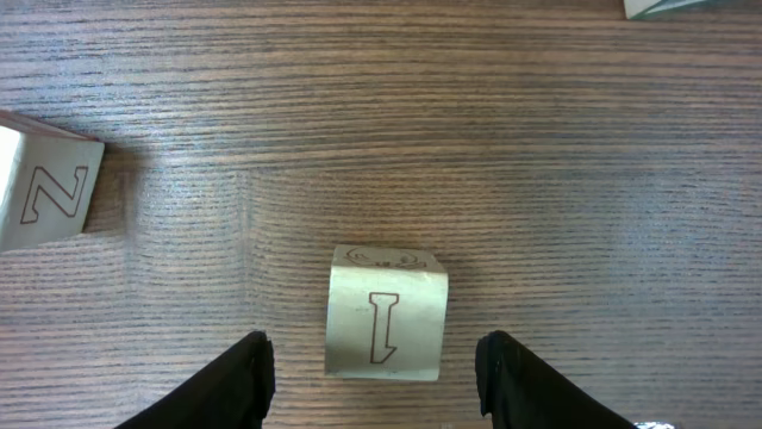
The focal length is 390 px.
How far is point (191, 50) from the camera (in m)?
0.12
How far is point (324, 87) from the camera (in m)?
0.12
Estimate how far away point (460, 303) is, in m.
0.13
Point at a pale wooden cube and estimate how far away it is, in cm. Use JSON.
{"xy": [387, 297], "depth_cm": 9.8}
